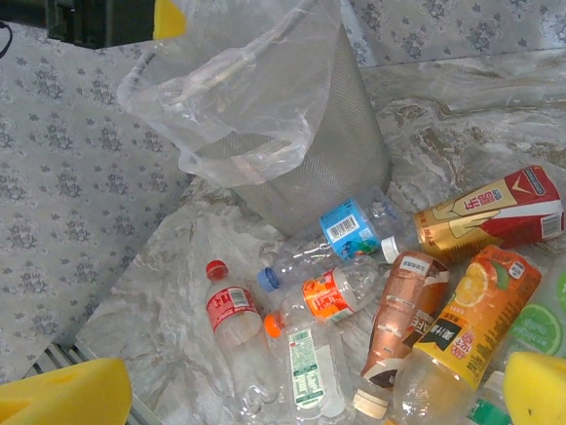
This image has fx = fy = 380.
Prompt: If the red cap at (217,270) drifted to the right in the image, would it gain clearance from the white-and-green label at (308,390)?
Response: no

Prompt: To make the blue cap at (267,278)'s bounding box enclose the white cap at (366,404) as well, do you extend it on the left or right side?
Response: right

Prompt: Sweeping the gripper from the image's left edge toward its right edge, which object does it meet first, the red cap at (217,270) or the white-and-green label at (308,390)?
Response: the red cap

Prompt: If someone said the red cap at (217,270) is nearer the camera than the white cap at (366,404), would they be wrong or right?
Response: wrong

Prompt: From the viewpoint of someone standing in front of the camera but facing away from the lens, on which side, right or left, does the white cap at (366,404) sit relative to the blue cap at (267,278)?
Response: right

